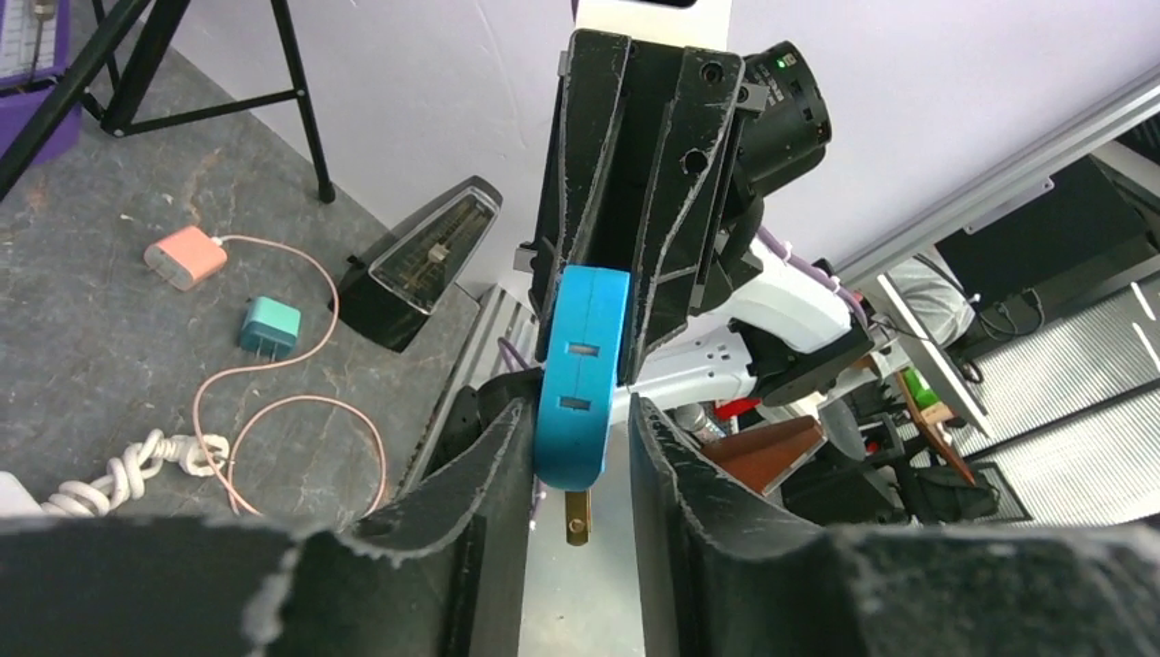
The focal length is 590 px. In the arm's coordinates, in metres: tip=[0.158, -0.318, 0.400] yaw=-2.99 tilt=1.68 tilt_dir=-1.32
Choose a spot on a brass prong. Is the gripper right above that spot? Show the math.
Brass prong: pixel (577, 500)
Where the gripper would land: (581, 403)
Offset right in the picture ≈ 0.015 m
Offset up in the picture ≈ -0.014 m
Picture right, in the arm's axes = (cos(yaw), sin(yaw)) = (cos(-2.99), sin(-2.99)) = (-0.989, -0.151)
Picture up, in the arm's axes = (-sin(yaw), cos(yaw)) = (0.151, -0.989)
Move = offset right × picture right + offset up × picture up = 0.015 × (-0.989, -0.151) + (-0.014) × (0.151, -0.989) = (-0.017, 0.012) m
Target = tip + move = (0.158, -0.318) + (-0.017, 0.012) = (0.141, -0.306) m
Length of the move = √((-0.017)² + 0.012²) = 0.021 m
Lined up (within 0.02 m)? 0.021 ≥ 0.02, so no
